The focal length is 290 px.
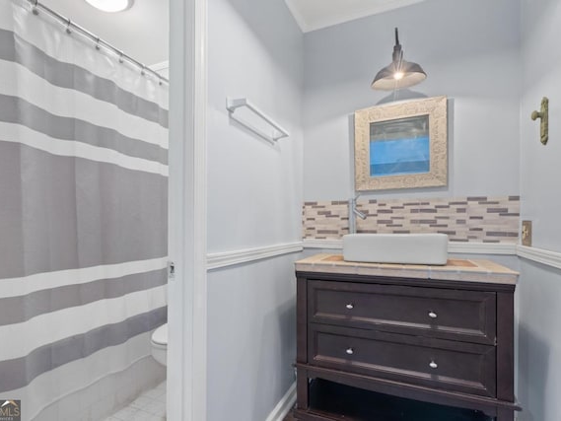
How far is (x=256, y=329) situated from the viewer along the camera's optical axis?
1421 millimetres

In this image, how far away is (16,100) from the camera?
4.19 ft

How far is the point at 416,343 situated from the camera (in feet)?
4.17

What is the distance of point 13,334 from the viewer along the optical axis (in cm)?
127

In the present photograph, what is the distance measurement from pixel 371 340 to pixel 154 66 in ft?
7.71

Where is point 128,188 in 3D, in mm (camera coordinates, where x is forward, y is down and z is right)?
(1807, -134, -945)

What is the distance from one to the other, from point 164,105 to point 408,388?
7.11 feet

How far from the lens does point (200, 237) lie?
3.37 ft

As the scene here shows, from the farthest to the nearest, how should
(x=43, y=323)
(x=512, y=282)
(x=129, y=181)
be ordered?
(x=129, y=181) > (x=43, y=323) > (x=512, y=282)

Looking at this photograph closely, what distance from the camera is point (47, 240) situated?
1.42m

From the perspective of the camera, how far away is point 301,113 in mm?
2049

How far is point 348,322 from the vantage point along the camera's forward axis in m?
1.37

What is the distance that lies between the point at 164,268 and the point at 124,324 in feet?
1.36

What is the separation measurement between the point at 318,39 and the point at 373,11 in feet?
1.21

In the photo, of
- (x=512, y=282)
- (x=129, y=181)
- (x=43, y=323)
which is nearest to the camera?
(x=512, y=282)

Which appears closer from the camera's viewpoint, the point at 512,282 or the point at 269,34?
the point at 512,282

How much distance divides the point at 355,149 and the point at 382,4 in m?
0.91

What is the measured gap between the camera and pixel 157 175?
1988 millimetres

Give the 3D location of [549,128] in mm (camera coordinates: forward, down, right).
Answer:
(1262, -342, 1124)

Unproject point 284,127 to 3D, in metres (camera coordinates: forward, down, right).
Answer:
(1.78, -0.50, 0.02)

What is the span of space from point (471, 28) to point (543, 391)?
6.14 feet

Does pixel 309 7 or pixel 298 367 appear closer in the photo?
pixel 298 367
